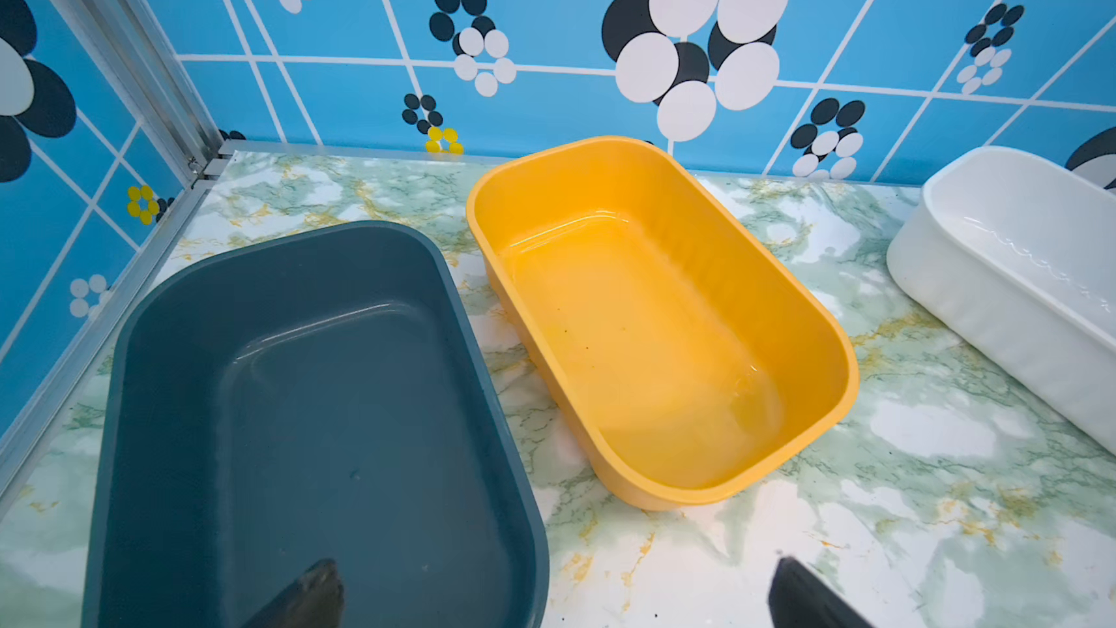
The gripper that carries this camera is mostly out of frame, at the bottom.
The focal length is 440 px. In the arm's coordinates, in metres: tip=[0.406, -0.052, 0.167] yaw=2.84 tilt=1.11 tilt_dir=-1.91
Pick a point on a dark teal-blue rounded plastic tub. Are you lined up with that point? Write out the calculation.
Dark teal-blue rounded plastic tub: at (306, 432)
Where the gripper would land if lowered vertically: (532, 626)
Error right in the image ≈ -0.137 m
Error up in the image ≈ 0.100 m
Image right, in the arm's axes = (cos(yaw), sin(yaw)) = (cos(2.84), sin(2.84)) = (-0.955, 0.297)
Image up, in the arm's axes = (-sin(yaw), cos(yaw)) = (-0.297, -0.955)
Move = error right * image right + error up * image up = -0.137 * (-0.955, 0.297) + 0.100 * (-0.297, -0.955) = (0.101, -0.136) m
Goal = tip + move = (0.406, -0.052) + (0.101, -0.136) = (0.507, -0.188) m
Length of the move = sqrt(0.101^2 + (-0.136)^2) = 0.169 m
Lined up (within 0.02 m)? 0.169 >= 0.02, so no
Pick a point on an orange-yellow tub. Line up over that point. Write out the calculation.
Orange-yellow tub: at (697, 364)
Where the gripper would land if lowered vertically: (532, 626)
Error right in the image ≈ 0.116 m
Error up in the image ≈ 0.150 m
Image right, in the arm's axes = (cos(yaw), sin(yaw)) = (cos(2.84), sin(2.84)) = (-0.955, 0.297)
Image up, in the arm's axes = (-sin(yaw), cos(yaw)) = (-0.297, -0.955)
Move = error right * image right + error up * image up = 0.116 * (-0.955, 0.297) + 0.150 * (-0.297, -0.955) = (-0.155, -0.109) m
Goal = tip + move = (0.406, -0.052) + (-0.155, -0.109) = (0.251, -0.161) m
Length of the move = sqrt((-0.155)^2 + (-0.109)^2) = 0.189 m
Lined up already (within 0.02 m)? 0.189 >= 0.02, so no
